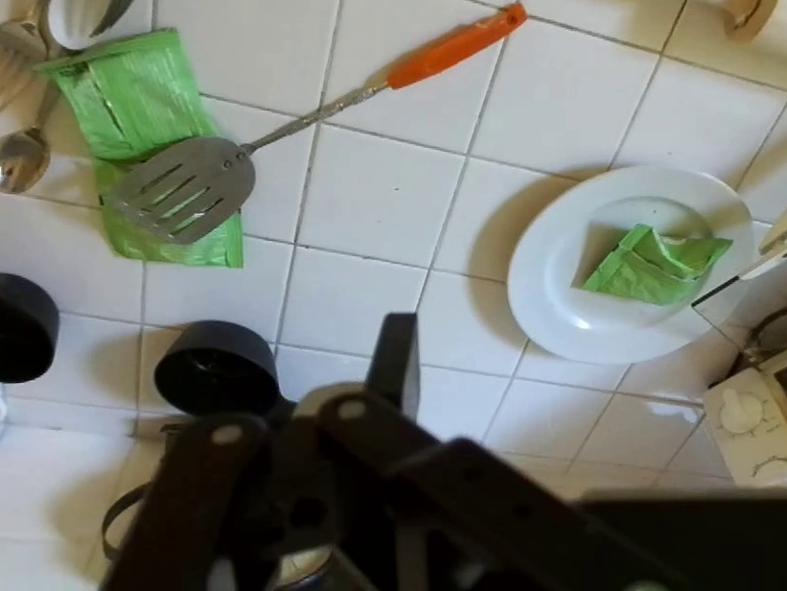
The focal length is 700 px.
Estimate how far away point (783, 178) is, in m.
0.566
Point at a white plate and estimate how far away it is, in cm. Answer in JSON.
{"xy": [598, 328], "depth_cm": 62.7}
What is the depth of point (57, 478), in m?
0.654
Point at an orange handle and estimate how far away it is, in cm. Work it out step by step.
Pixel: (487, 31)
Edges: (387, 83), (525, 11)
Span in pixels = sqrt((525 - 387)^2 + (83 - 11)^2) = 156 px
Physical span ≈ 10.4 cm
Distance from the camera = focal length * physical span / span in pixels = 700 * 10.4 / 156 = 46.7 cm
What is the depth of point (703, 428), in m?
0.748
